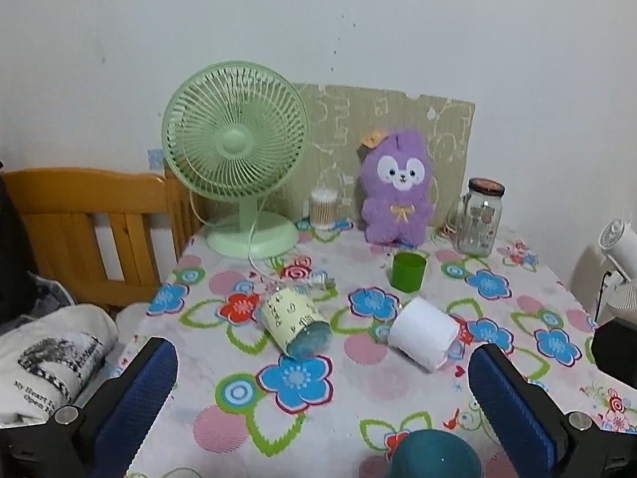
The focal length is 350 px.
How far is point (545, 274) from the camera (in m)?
0.591
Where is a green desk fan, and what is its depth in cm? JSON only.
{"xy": [239, 162], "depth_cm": 48.5}
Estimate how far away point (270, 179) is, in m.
0.526
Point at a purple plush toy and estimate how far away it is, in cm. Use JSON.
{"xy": [394, 190], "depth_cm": 63.4}
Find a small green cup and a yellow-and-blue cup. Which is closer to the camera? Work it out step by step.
Small green cup: at (410, 270), depth ~ 51.3 cm
Yellow-and-blue cup: at (296, 322), depth ~ 37.2 cm
Depths: 37.2 < 51.3
Answer: yellow-and-blue cup
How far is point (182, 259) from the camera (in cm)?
58.4
